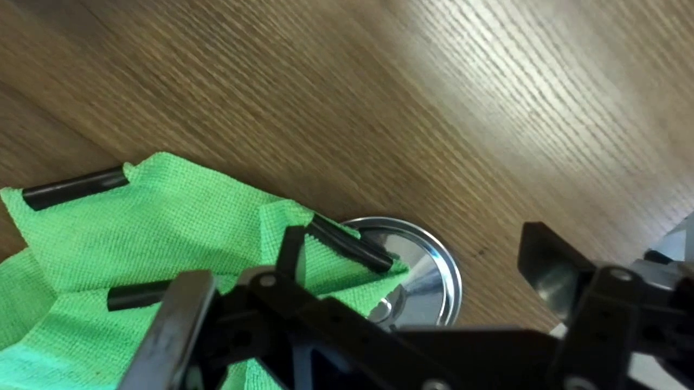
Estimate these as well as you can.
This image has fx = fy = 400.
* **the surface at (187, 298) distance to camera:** 0.10 m
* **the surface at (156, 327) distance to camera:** 0.09 m
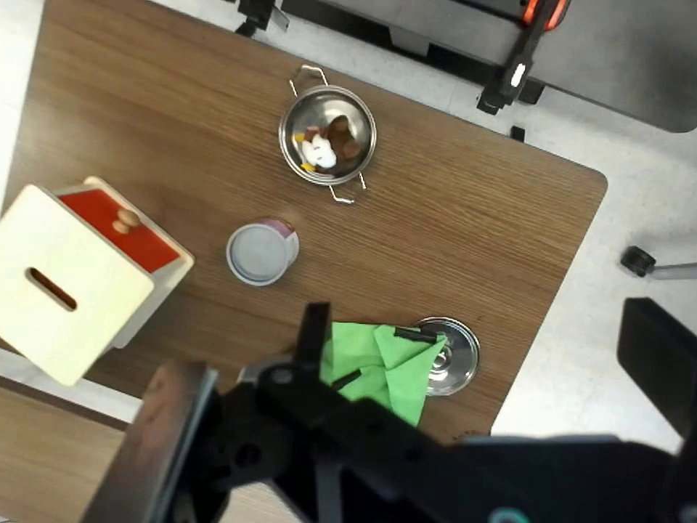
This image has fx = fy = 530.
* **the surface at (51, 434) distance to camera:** 0.69 m
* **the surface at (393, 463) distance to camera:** 0.08 m
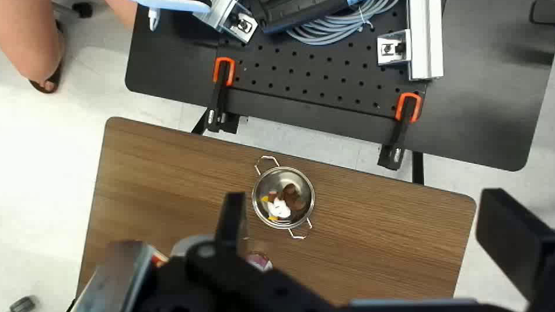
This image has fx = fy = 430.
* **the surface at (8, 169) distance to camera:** 1.71 m
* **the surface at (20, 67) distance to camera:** 1.46 m
